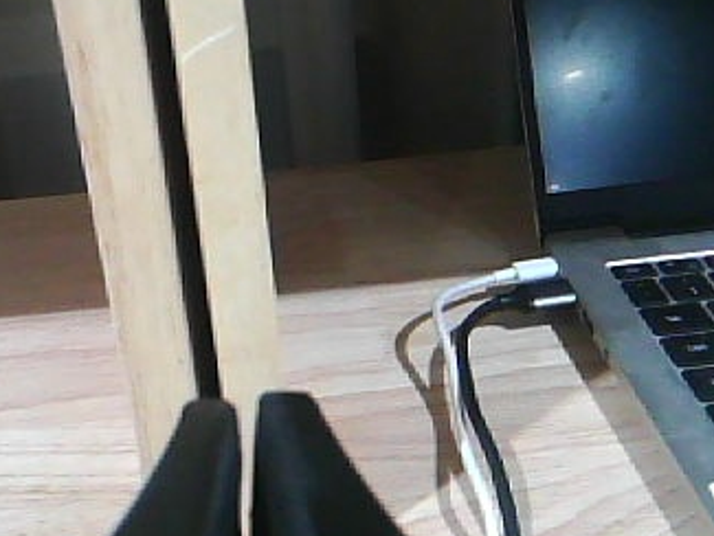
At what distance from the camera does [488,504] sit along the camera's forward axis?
0.341 meters

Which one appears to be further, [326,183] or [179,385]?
[326,183]

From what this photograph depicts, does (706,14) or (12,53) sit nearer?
(706,14)

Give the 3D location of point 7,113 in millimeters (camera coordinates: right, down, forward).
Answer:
(-211, -93, 641)

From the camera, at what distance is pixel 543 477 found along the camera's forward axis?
14.43 inches

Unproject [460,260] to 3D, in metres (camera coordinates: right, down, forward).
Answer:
(0.046, -0.003, 0.498)

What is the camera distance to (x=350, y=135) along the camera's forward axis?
665 mm

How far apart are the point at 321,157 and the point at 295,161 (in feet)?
0.054

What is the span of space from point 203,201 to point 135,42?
0.040 metres

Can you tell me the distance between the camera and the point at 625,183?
1.579 feet

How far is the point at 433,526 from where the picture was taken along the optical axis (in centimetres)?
34.9

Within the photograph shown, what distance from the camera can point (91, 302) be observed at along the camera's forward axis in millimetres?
495

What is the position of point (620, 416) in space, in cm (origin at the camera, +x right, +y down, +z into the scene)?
(9.0, 5.1, 39.3)

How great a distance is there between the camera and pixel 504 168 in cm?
58.9

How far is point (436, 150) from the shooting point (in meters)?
0.674

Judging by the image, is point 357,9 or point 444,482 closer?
point 444,482

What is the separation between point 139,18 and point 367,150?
457 mm

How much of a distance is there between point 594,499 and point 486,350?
89 millimetres

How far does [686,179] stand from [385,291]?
0.137 m

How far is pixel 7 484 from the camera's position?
382 mm

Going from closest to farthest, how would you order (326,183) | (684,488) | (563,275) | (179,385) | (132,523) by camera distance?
(132,523), (179,385), (684,488), (563,275), (326,183)

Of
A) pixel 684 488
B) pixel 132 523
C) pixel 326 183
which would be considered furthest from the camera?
pixel 326 183

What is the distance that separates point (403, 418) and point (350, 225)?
0.159m
